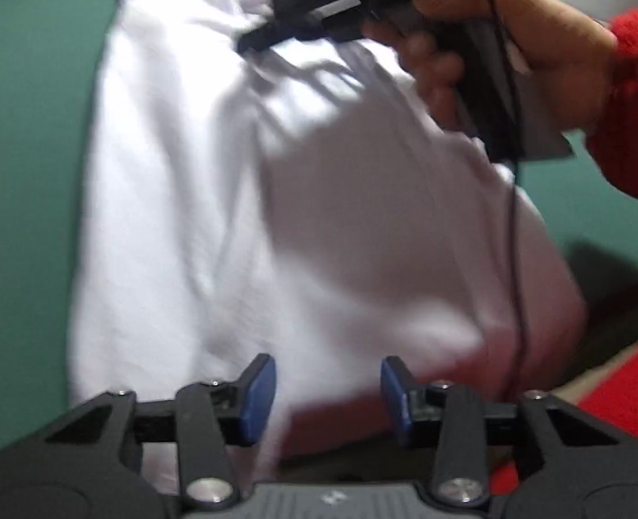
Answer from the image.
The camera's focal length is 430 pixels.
Tell me the distance from the viewpoint to the spot at pixel [149, 380]. [centimeters]
Answer:
17.5 cm.
Find the distance between the spot at pixel [543, 110] and the camera. [centimeters]
Answer:
19.2 cm.
Which is closer to where the photo was taken from, the spot at pixel [556, 195] or the spot at pixel [548, 3]?
Answer:
The spot at pixel [548, 3].
